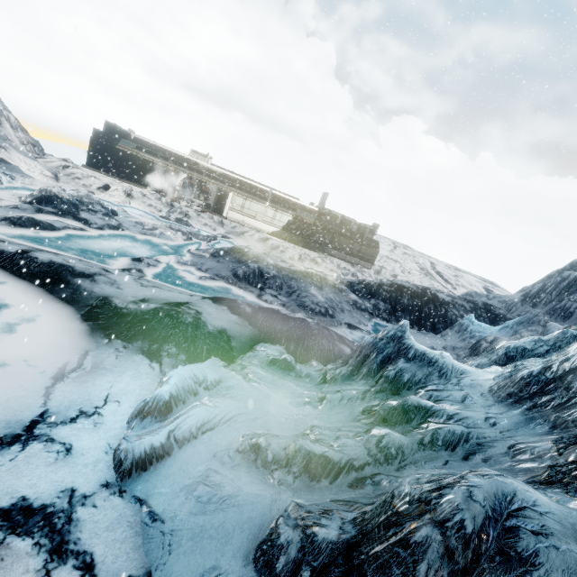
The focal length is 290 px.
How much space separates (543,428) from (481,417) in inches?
29.4

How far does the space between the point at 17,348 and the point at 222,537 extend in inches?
248

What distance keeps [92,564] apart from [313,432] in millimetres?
3419

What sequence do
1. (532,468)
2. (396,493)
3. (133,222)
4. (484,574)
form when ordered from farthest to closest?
(133,222), (532,468), (396,493), (484,574)

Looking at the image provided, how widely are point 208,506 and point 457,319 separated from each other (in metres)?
23.9

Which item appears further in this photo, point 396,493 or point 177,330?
point 177,330

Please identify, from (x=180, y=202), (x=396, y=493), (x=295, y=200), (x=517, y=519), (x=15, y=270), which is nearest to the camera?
(x=517, y=519)

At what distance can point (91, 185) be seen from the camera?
2361 cm

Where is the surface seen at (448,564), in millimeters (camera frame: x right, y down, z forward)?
(1378, 2380, 2484)

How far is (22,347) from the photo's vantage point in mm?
6688

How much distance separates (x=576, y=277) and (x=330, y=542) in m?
40.3

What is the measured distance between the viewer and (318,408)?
6074 millimetres

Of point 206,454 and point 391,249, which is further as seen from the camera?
point 391,249

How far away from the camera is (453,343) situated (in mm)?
15766

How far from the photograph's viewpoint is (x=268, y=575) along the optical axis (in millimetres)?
3467

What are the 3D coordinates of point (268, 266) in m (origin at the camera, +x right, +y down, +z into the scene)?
(-1.21, -1.32, 17.20)

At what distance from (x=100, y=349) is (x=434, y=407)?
7.63m

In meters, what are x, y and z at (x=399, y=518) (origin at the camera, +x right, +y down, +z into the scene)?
(1.14, 2.36, 2.96)

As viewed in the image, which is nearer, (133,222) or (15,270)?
(15,270)

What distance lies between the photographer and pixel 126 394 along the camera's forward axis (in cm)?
625

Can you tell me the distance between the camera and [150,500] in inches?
172

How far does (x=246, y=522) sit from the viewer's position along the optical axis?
4.04 m

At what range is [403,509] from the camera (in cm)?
304
